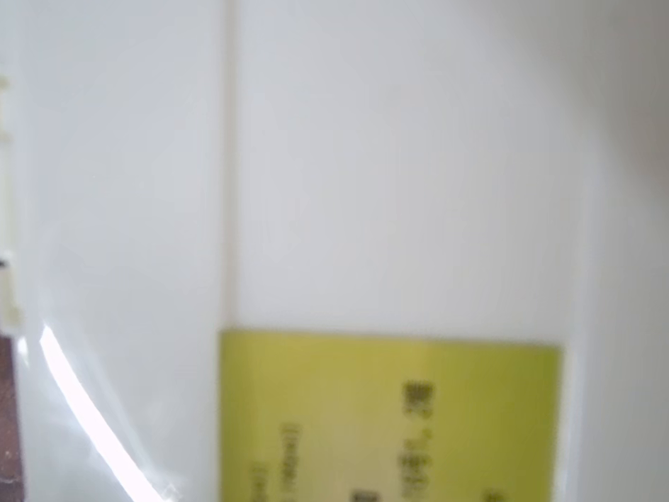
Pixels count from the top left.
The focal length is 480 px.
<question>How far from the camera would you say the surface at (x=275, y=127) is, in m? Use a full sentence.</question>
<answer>In this image, the depth of the surface at (x=275, y=127) is roughly 0.046 m.</answer>
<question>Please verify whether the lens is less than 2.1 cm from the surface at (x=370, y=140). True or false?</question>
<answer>False</answer>
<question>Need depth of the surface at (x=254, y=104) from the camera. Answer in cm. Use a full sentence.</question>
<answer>The camera is separated from the surface at (x=254, y=104) by 4.6 cm.</answer>
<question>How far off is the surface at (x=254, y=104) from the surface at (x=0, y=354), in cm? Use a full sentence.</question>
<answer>The surface at (x=0, y=354) and the surface at (x=254, y=104) are 15.0 cm apart.</answer>
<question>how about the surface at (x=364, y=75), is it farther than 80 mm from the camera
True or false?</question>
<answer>False</answer>
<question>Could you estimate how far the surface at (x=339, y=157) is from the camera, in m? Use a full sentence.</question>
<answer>The distance from the camera to the surface at (x=339, y=157) is 0.046 m.</answer>
